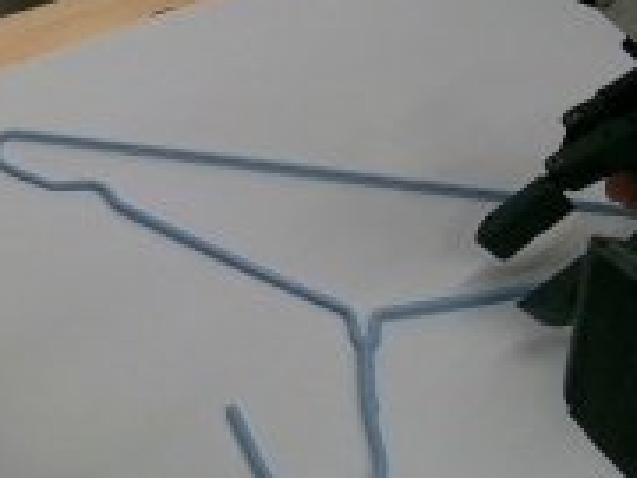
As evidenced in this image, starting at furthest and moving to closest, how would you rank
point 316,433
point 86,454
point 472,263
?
point 472,263
point 316,433
point 86,454

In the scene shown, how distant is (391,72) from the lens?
51.8 cm

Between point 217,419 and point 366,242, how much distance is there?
13.0cm

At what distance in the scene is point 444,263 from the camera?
386 millimetres

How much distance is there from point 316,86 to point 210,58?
0.236 feet

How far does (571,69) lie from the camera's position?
1.816 ft

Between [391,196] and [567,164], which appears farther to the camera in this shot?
[391,196]

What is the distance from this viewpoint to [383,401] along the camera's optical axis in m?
0.317

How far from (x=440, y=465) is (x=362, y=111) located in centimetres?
23.9

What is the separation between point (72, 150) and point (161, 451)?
0.632 feet

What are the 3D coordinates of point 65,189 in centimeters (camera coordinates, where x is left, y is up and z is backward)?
(12.9, 2.5, -37.7)

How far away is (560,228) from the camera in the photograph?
0.421 meters

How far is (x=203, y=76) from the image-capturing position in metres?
0.480

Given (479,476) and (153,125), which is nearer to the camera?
(479,476)

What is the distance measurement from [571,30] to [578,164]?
0.919ft

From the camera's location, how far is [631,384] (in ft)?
0.307

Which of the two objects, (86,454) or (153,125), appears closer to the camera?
(86,454)

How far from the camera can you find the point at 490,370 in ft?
1.116

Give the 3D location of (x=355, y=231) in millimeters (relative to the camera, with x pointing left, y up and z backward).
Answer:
(-16, 4, -393)

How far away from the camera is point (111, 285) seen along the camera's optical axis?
33.5cm

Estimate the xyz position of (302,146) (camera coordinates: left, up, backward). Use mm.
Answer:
(10, 52, -439)

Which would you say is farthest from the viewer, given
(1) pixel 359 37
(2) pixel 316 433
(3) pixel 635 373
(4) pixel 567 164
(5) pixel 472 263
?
(1) pixel 359 37

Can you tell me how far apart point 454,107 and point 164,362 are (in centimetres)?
26.9
